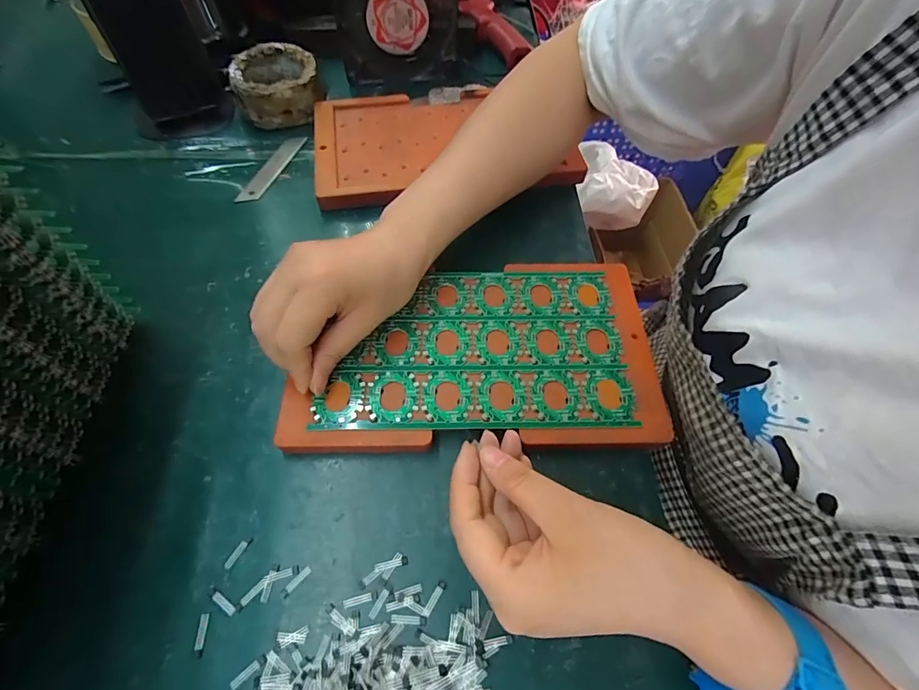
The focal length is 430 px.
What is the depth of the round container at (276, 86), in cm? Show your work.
Edges: (229, 86), (322, 86)
Real size ≈ 9.3 cm
Size in pixels = 322 - 229 = 93 px
Distance = focal length · real size / size in pixels = 430 · 9.3 / 93 = 43.0 cm
